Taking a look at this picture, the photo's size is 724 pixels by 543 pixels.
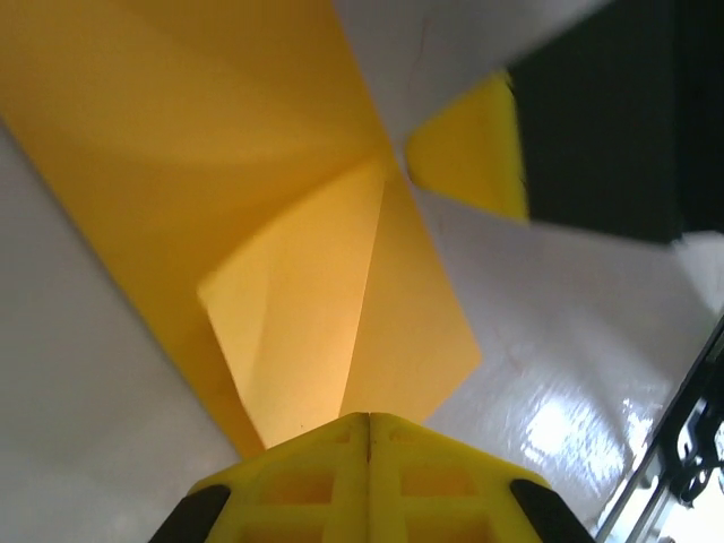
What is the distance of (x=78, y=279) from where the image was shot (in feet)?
0.35

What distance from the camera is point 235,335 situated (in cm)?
12.8

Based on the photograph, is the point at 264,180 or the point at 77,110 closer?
the point at 77,110

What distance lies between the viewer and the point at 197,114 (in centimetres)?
12.0

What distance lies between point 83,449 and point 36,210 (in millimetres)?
58

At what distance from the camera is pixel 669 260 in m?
0.28

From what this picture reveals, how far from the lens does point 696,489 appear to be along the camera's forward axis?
30.2cm

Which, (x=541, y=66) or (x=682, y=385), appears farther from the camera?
(x=682, y=385)

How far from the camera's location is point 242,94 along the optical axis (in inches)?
5.00

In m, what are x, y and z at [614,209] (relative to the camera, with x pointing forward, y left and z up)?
(0.100, -0.057, 0.014)

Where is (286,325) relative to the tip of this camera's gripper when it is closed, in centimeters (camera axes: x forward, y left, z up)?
(4.4, 2.5, 1.8)

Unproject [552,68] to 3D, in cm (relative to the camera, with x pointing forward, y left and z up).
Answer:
(9.6, -4.1, 4.4)

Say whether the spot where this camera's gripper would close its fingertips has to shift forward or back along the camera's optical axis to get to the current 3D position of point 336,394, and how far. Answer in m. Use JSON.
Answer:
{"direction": "forward", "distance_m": 0.054}

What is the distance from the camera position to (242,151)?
12.8 cm

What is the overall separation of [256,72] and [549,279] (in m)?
0.16

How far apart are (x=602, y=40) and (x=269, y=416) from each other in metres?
0.13

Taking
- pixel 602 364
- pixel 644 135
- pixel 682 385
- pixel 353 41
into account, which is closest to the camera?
pixel 644 135

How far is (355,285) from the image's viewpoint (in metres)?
0.15

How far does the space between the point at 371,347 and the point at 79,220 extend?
95mm

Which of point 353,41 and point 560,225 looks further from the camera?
point 353,41

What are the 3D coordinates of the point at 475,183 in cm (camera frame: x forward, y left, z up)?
(11.3, -2.9, 2.2)

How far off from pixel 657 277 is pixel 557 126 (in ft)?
0.75

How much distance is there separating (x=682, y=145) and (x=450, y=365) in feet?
0.36

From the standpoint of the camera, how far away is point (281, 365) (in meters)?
0.14

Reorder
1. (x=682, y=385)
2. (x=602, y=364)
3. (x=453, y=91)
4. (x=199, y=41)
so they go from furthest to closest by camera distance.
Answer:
(x=682, y=385) > (x=602, y=364) > (x=453, y=91) > (x=199, y=41)

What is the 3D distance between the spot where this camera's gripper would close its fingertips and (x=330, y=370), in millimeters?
54

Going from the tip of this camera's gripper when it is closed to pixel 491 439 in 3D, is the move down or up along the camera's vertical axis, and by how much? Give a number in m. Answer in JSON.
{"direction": "down", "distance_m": 0.038}
